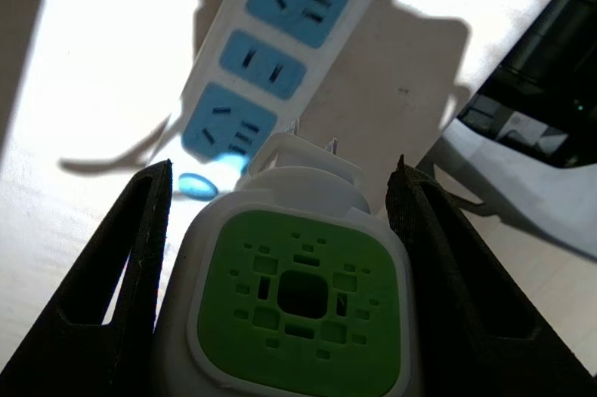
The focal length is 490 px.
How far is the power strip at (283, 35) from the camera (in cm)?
19.9
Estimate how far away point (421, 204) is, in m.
0.102
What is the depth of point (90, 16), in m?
0.233
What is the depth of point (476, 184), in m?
0.851
